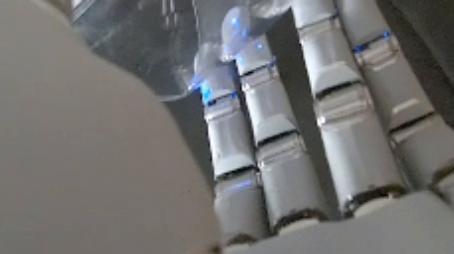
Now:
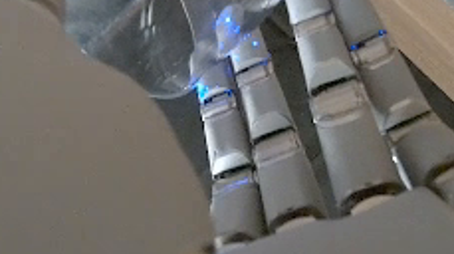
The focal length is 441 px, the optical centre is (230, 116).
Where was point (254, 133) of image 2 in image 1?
moved
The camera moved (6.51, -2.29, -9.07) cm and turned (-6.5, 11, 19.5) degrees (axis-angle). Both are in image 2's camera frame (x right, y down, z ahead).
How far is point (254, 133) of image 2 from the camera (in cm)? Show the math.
Same point in image 1: it moved, so can't triangulate
Estimated depth ~ 14.6 cm
